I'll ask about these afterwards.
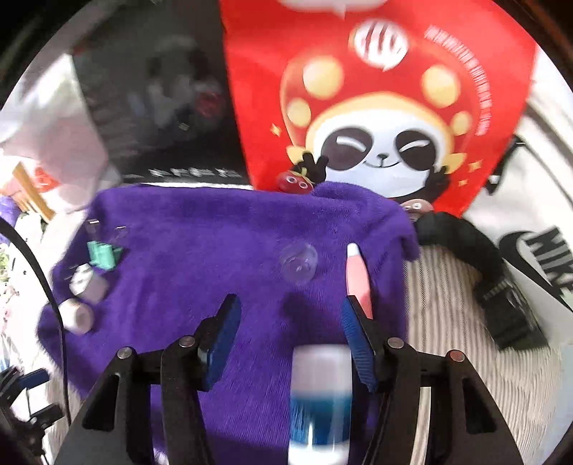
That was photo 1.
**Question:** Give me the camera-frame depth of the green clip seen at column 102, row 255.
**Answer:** 16.7 cm

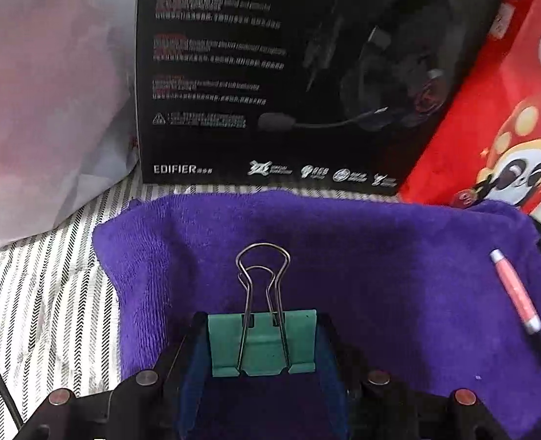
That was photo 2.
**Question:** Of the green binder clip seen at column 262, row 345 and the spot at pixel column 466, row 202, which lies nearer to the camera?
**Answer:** The green binder clip seen at column 262, row 345

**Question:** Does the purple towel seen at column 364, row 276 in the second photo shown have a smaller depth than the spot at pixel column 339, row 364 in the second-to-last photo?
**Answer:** No

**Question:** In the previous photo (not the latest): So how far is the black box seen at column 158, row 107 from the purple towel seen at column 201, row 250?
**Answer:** 14.9 cm

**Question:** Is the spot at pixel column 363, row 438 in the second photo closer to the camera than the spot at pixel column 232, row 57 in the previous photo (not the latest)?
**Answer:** Yes

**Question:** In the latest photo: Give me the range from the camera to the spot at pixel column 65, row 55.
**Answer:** 9.3 cm

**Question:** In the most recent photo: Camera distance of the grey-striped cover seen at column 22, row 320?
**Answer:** 11.8 cm

